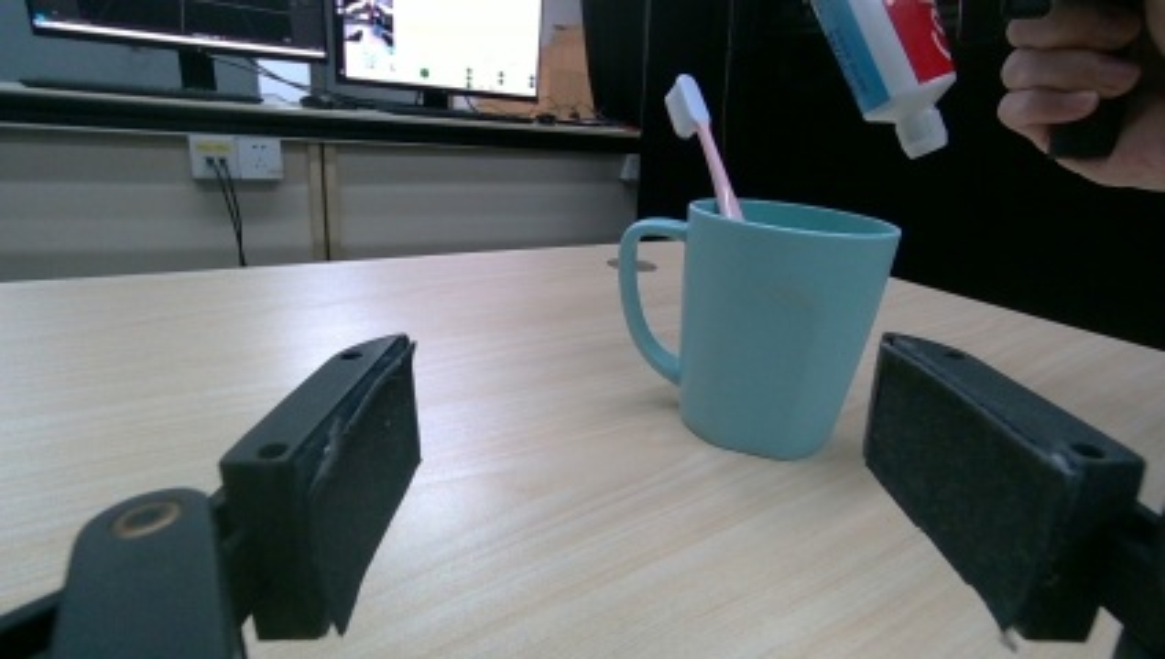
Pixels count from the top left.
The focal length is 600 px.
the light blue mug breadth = 4.3in.
